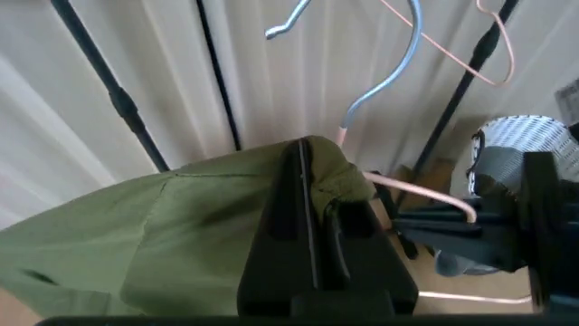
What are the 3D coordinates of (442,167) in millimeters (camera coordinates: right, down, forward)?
(711, 28, 1347)

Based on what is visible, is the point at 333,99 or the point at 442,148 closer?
the point at 333,99

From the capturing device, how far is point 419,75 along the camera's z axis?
0.92 m

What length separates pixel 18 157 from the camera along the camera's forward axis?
776mm

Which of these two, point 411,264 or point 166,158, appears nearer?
point 166,158

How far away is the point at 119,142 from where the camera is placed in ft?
2.77

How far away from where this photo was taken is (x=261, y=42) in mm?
716

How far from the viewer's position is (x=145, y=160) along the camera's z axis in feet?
3.13

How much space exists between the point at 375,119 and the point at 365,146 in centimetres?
15.6

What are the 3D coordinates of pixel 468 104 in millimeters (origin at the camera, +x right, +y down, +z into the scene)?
(635, -202, 1034)

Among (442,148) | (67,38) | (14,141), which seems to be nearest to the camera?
(67,38)

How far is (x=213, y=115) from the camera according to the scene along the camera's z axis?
815mm

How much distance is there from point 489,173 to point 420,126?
0.37 m

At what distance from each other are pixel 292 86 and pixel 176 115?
34.2 cm

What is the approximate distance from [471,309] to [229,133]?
3.483 feet

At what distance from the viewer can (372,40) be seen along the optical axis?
2.441ft

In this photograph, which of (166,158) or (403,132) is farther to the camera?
(403,132)

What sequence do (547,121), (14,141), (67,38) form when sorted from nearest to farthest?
(67,38)
(14,141)
(547,121)

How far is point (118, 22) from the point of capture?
0.59 m

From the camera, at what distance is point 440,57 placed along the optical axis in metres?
0.86

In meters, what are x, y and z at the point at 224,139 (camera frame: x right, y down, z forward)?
(-0.190, -0.070, 0.896)

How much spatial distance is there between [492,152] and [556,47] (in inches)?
14.78

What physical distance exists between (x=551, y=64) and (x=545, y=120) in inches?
7.13
